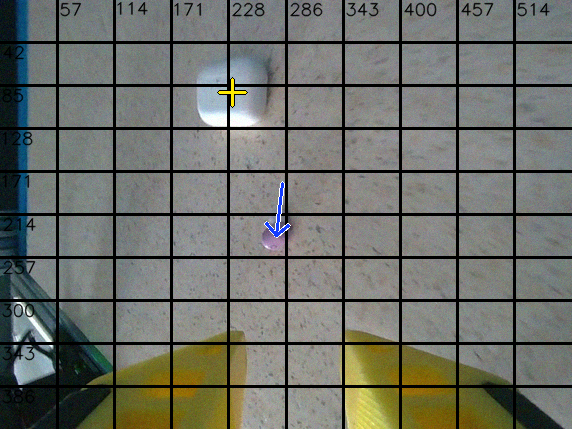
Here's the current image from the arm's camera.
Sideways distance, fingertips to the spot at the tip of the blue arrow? 0.9 centimeters to the left
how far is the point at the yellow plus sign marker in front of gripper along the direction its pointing Roughly 17.2 centimeters
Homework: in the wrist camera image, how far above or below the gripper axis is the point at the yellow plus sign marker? 4.5 centimeters up
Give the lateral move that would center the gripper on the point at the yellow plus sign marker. 3.8 centimeters to the left
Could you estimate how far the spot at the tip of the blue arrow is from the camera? Roughly 22.8 centimeters
